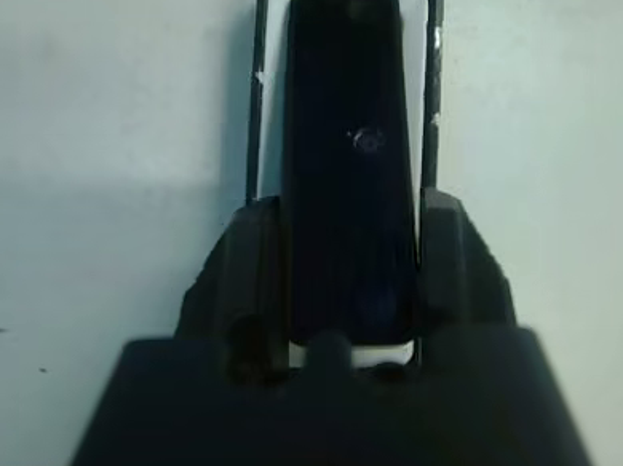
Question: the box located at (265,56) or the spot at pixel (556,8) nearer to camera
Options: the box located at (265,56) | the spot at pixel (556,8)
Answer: the box located at (265,56)

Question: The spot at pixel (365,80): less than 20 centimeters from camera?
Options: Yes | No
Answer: Yes

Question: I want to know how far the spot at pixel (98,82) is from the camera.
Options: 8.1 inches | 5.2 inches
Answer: 5.2 inches

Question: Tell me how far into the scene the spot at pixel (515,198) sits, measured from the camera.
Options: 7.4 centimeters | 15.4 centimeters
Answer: 15.4 centimeters

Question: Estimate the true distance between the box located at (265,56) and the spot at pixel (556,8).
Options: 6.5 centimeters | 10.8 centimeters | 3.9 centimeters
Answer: 10.8 centimeters

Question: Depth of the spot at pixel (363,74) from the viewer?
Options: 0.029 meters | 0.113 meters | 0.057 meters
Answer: 0.113 meters

